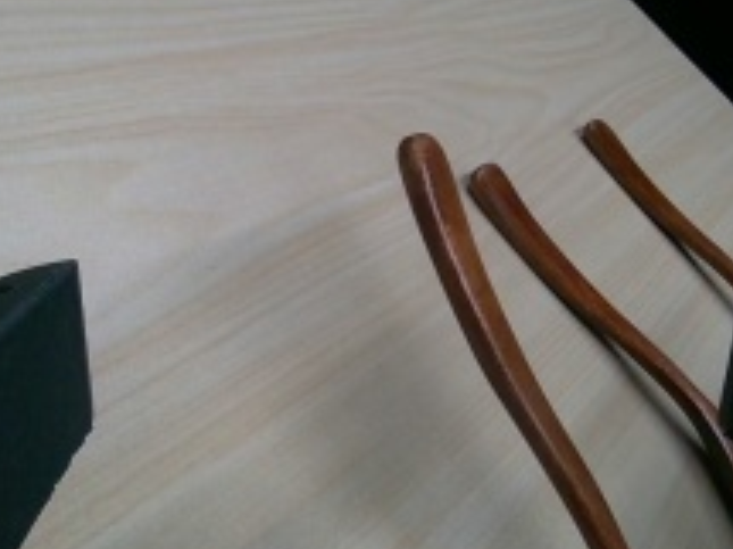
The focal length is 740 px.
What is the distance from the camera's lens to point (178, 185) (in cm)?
18.2

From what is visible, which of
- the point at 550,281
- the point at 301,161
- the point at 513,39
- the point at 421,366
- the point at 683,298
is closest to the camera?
the point at 421,366

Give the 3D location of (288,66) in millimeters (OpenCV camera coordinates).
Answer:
(-25, -67, 236)

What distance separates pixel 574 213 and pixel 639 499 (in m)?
0.112

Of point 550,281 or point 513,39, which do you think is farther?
point 513,39

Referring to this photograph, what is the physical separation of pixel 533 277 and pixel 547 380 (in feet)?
0.128

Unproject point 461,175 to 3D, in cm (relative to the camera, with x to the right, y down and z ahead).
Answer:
(3.3, -3.4, 25.5)

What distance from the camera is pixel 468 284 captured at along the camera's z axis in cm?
14.5

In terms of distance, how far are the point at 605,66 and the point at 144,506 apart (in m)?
0.341

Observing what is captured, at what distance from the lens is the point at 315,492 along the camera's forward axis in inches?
6.07

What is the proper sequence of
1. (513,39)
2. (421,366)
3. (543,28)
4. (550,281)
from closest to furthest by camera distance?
(421,366), (550,281), (513,39), (543,28)

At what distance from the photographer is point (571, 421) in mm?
211

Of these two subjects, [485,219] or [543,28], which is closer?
[485,219]

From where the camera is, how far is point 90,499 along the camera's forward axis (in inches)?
5.08

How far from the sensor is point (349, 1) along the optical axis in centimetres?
28.3

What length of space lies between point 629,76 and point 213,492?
34.5 centimetres

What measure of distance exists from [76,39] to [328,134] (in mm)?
77

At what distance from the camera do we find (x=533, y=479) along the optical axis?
7.51 inches

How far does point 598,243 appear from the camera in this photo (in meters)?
0.277

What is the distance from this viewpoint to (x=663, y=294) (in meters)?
0.282

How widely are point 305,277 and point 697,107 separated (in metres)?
0.335

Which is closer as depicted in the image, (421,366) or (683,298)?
(421,366)

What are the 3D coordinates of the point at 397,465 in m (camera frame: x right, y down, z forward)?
(0.007, 0.043, 0.170)
